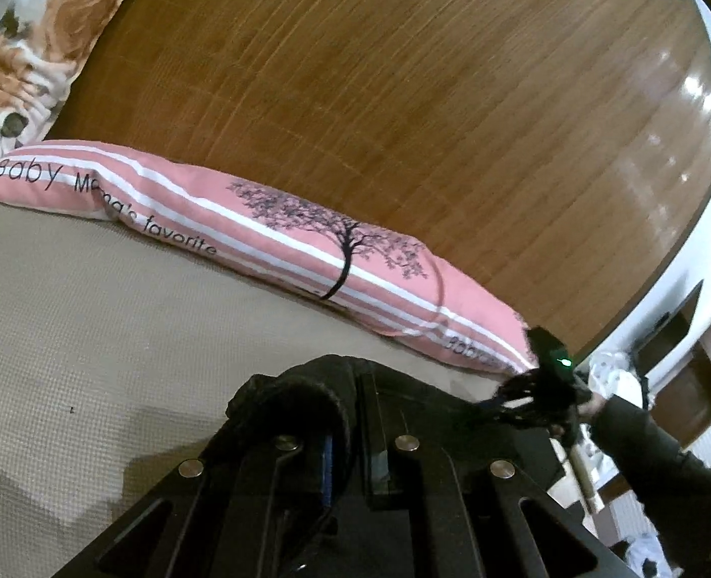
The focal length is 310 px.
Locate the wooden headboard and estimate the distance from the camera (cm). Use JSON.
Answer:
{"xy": [393, 100], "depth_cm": 37.5}

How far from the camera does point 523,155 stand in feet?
1.48

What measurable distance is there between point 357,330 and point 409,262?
105 millimetres

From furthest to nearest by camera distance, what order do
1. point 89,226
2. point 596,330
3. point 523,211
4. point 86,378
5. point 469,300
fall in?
point 596,330, point 523,211, point 469,300, point 89,226, point 86,378

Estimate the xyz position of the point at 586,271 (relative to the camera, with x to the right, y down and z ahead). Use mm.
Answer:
(617, -53, 660)

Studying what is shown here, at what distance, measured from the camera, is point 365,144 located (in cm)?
41.5

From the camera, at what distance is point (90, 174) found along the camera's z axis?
178 millimetres

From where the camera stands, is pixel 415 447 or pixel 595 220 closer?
pixel 415 447

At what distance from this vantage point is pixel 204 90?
311mm

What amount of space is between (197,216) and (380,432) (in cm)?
23.8

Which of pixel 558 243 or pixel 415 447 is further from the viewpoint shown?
pixel 558 243

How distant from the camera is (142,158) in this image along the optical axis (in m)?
0.22

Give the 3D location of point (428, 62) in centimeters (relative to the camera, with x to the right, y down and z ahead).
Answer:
(10.4, -31.5, 34.0)

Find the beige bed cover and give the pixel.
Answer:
(70, 343)

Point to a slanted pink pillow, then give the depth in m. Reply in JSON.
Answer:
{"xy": [252, 216], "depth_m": 0.268}

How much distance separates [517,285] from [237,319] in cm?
63.2

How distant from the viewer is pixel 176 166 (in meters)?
0.25

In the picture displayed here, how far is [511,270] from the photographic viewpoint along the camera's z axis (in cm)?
63.0

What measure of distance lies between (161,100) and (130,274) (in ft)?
0.88

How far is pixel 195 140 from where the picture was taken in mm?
353

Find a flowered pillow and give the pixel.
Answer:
(35, 45)
